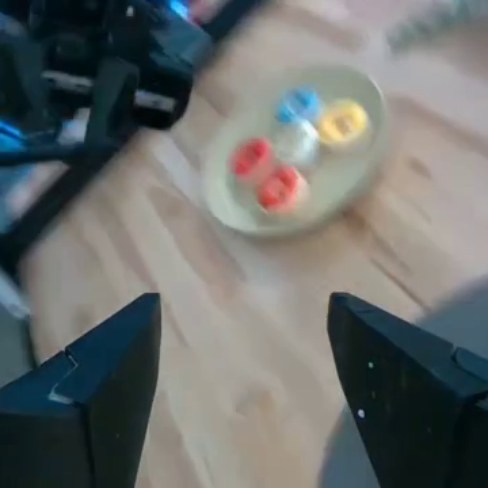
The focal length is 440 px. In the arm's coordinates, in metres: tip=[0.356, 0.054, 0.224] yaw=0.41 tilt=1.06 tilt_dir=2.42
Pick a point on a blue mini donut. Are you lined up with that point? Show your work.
Blue mini donut: at (296, 103)
Going straight down, the gripper lands at: (461, 430)
Gap right in the image ≈ -0.064 m
Gap up in the image ≈ 0.308 m
Image right, in the arm's axes = (cos(yaw), sin(yaw)) = (cos(0.41), sin(0.41)) = (0.917, 0.399)
Image up, in the arm's axes = (-sin(yaw), cos(yaw)) = (-0.399, 0.917)
Move = gap right × image right + gap up × image up = -0.064 × (0.917, 0.399) + 0.308 × (-0.399, 0.917) = (-0.182, 0.257) m
New position = tip + move = (0.356, 0.054) + (-0.182, 0.257) = (0.174, 0.311) m
Distance to move = √((-0.182)² + 0.257²) = 0.315 m
Lined up (within 0.02 m)? 0.315 ≥ 0.02, so no
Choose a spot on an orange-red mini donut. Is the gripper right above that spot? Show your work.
Orange-red mini donut: at (282, 191)
Going straight down, the gripper lands at: (461, 430)
Gap right in the image ≈ -0.089 m
Gap up in the image ≈ 0.209 m
Image right, in the arm's axes = (cos(yaw), sin(yaw)) = (cos(0.41), sin(0.41)) = (0.917, 0.399)
Image up, in the arm's axes = (-sin(yaw), cos(yaw)) = (-0.399, 0.917)
Move = gap right × image right + gap up × image up = -0.089 × (0.917, 0.399) + 0.209 × (-0.399, 0.917) = (-0.165, 0.156) m
New position = tip + move = (0.356, 0.054) + (-0.165, 0.156) = (0.191, 0.210) m
Distance to move = √((-0.165)² + 0.156²) = 0.227 m
Lined up (within 0.02 m)? 0.227 ≥ 0.02, so no
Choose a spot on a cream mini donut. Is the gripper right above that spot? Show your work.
Cream mini donut: at (296, 140)
Going straight down, the gripper lands at: (461, 430)
Gap right in the image ≈ -0.070 m
Gap up in the image ≈ 0.261 m
Image right, in the arm's axes = (cos(yaw), sin(yaw)) = (cos(0.41), sin(0.41)) = (0.917, 0.399)
Image up, in the arm's axes = (-sin(yaw), cos(yaw)) = (-0.399, 0.917)
Move = gap right × image right + gap up × image up = -0.070 × (0.917, 0.399) + 0.261 × (-0.399, 0.917) = (-0.168, 0.211) m
New position = tip + move = (0.356, 0.054) + (-0.168, 0.211) = (0.188, 0.265) m
Distance to move = √((-0.168)² + 0.211²) = 0.270 m
Lined up (within 0.02 m)? 0.270 ≥ 0.02, so no
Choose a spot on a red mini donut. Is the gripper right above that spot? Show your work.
Red mini donut: at (251, 157)
Going straight down, the gripper lands at: (461, 430)
Gap right in the image ≈ -0.117 m
Gap up in the image ≈ 0.260 m
Image right, in the arm's axes = (cos(yaw), sin(yaw)) = (cos(0.41), sin(0.41)) = (0.917, 0.399)
Image up, in the arm's axes = (-sin(yaw), cos(yaw)) = (-0.399, 0.917)
Move = gap right × image right + gap up × image up = -0.117 × (0.917, 0.399) + 0.260 × (-0.399, 0.917) = (-0.211, 0.192) m
New position = tip + move = (0.356, 0.054) + (-0.211, 0.192) = (0.145, 0.246) m
Distance to move = √((-0.211)² + 0.192²) = 0.285 m
Lined up (within 0.02 m)? 0.285 ≥ 0.02, so no
